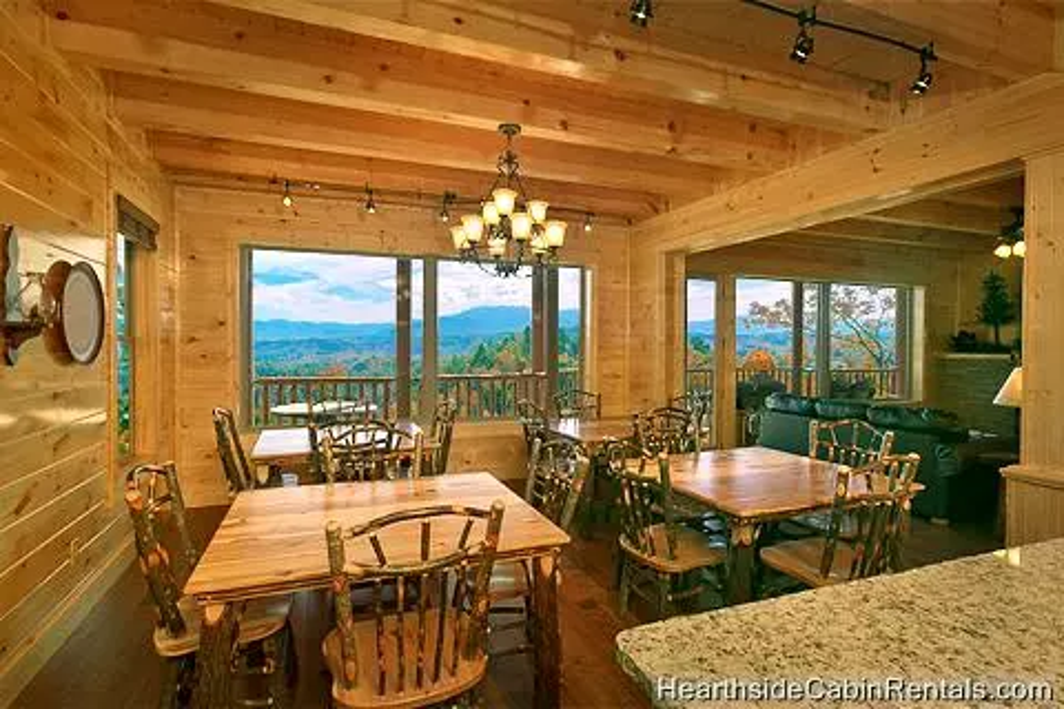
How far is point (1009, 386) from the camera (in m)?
3.68
